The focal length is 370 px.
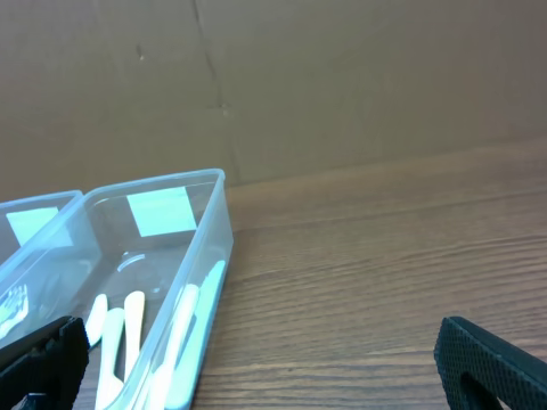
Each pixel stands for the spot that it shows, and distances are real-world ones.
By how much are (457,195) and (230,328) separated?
1.084ft

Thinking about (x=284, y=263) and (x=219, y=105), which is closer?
(x=284, y=263)

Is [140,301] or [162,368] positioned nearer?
[162,368]

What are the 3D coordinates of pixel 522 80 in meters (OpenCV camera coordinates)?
(0.366, -0.184, 0.555)

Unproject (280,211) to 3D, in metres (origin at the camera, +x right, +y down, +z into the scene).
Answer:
(0.010, 0.009, 0.534)

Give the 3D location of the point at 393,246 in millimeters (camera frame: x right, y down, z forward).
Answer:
(132, 46, 413)

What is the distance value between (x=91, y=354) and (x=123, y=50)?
0.428m

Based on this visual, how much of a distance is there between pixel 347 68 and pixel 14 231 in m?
0.537

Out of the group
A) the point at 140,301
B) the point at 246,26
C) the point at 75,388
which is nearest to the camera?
the point at 75,388

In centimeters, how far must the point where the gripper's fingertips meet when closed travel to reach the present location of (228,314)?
28.5

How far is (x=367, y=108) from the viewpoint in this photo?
0.581 m

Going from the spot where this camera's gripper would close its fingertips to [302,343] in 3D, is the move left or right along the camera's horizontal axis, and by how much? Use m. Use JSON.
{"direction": "right", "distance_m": 0.029}

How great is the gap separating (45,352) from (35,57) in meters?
0.627

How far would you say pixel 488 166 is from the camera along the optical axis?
1.729 ft

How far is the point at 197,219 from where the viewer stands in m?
0.479

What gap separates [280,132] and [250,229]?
7.27 inches

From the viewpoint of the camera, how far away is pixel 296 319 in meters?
0.346

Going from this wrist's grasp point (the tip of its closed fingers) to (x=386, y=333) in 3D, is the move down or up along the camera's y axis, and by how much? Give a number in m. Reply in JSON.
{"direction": "down", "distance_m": 0.073}

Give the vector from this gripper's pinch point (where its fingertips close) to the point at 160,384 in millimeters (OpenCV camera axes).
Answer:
(-87, 111, 200)

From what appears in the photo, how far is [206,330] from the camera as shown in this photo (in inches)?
13.61

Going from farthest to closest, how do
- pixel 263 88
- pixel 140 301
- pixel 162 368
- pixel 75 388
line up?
1. pixel 263 88
2. pixel 140 301
3. pixel 162 368
4. pixel 75 388

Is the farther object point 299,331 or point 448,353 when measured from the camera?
point 299,331

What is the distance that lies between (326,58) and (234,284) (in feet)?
1.164

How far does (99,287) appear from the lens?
447 millimetres

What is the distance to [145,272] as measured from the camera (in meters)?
0.458

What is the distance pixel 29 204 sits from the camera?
0.489 meters

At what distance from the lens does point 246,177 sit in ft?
2.104
